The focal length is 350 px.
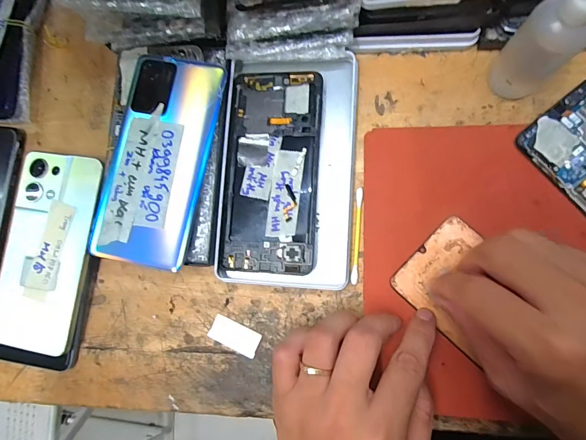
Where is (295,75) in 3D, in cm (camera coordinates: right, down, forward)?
(0.2, -11.4, 27.7)

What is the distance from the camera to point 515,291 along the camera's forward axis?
18.2 cm

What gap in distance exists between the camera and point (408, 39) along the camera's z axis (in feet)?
0.856

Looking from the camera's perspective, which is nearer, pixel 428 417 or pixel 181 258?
pixel 428 417

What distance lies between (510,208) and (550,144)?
0.049m

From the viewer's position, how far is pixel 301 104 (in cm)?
27.8

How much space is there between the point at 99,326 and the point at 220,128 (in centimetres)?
18.8

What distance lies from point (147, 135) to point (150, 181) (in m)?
0.036

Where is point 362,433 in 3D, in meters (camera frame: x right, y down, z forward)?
(0.038, 0.117, 0.191)

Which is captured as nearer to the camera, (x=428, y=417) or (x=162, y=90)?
(x=428, y=417)

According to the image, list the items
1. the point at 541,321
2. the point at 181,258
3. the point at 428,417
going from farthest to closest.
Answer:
the point at 181,258
the point at 428,417
the point at 541,321

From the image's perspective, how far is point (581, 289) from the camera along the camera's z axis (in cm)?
16.9

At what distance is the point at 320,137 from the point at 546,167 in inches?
6.30

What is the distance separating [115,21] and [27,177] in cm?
14.2

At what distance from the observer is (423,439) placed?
0.215 metres

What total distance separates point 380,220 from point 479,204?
70 millimetres

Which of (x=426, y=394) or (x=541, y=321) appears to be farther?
(x=426, y=394)

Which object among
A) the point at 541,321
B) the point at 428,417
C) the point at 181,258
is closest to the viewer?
the point at 541,321

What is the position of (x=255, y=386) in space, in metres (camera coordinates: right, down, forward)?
(-0.028, 0.126, 0.264)

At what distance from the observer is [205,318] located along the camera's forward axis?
0.276m

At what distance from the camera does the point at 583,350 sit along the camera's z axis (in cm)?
15.6

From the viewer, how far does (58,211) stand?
27.7 centimetres

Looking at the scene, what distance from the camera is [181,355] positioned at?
0.276 m
